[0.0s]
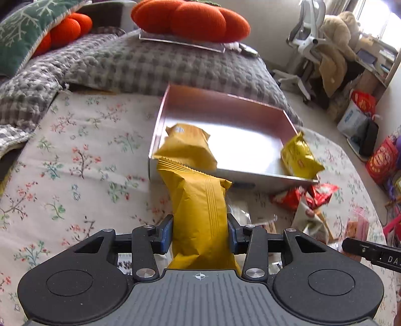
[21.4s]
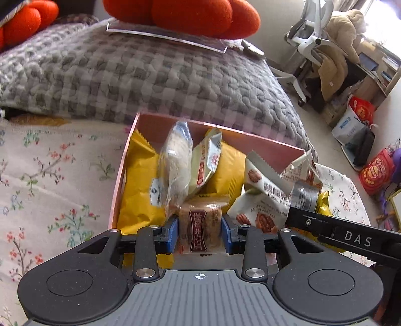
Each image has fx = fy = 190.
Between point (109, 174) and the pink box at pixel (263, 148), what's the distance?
20.7 cm

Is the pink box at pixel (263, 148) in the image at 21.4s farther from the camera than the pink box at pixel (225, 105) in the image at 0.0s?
no

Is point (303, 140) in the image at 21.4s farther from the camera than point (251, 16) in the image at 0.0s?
no

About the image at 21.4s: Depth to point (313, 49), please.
107.2 cm

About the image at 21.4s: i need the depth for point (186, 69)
24.6 cm

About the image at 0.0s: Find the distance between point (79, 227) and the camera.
18.2 cm

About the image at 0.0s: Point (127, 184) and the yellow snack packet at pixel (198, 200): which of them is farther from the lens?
point (127, 184)

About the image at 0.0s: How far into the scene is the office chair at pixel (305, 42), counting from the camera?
114.1 cm

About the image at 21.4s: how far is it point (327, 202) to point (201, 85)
23.6 cm

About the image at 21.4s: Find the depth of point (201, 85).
24.5 cm

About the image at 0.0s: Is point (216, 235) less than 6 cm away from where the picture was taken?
no

